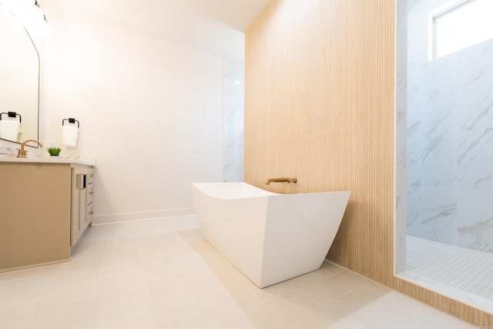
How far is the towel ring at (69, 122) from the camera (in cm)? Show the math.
Edges: (62, 121), (79, 123)
True size ≈ 22.2 cm
Size in pixels = sqrt((79 - 62)^2 + (123 - 121)^2) = 17 px
Focal length ≈ 200 px
Distance = focal length * true size / size in pixels = 200 * 22.2 / 17 = 261.2 cm
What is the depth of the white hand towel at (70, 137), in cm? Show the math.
Edges: (70, 124), (70, 147)
True size ≈ 27.3 cm
Size in pixels = 147 - 124 = 23 px
Distance = focal length * true size / size in pixels = 200 * 27.3 / 23 = 237.4 cm
